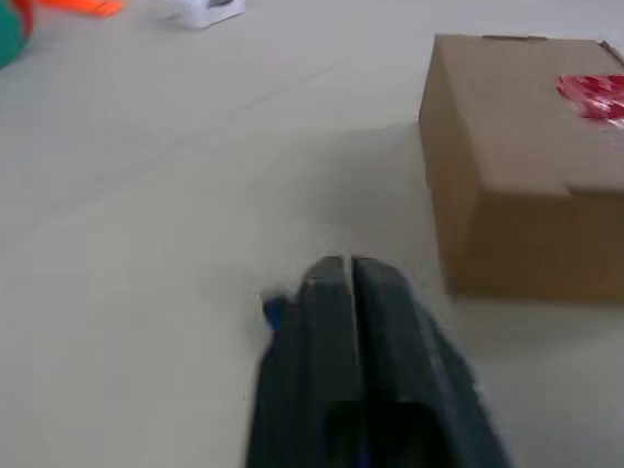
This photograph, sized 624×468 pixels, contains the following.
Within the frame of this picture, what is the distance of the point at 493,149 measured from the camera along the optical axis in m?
0.15

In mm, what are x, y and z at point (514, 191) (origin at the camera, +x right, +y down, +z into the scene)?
(64, -13, 137)

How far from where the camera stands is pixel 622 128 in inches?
6.45

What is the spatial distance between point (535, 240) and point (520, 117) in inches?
2.14

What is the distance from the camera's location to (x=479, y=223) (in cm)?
14.8

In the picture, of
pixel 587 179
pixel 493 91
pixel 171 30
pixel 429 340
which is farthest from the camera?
pixel 171 30

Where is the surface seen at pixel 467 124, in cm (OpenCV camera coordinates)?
(6.1, -4.3, 17.1)

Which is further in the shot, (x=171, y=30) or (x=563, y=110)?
(x=171, y=30)

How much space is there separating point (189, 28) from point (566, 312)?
1.243 ft

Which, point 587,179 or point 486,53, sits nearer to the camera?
point 587,179

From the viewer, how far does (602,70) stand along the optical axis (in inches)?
8.07

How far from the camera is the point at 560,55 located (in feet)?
0.72

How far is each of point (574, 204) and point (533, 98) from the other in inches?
2.73

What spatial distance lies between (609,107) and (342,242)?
12.3 centimetres

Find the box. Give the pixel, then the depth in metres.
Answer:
(537, 188), 0.136 metres

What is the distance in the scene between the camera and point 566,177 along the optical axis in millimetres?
140

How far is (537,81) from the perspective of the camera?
19.8cm

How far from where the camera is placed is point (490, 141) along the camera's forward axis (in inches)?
6.30
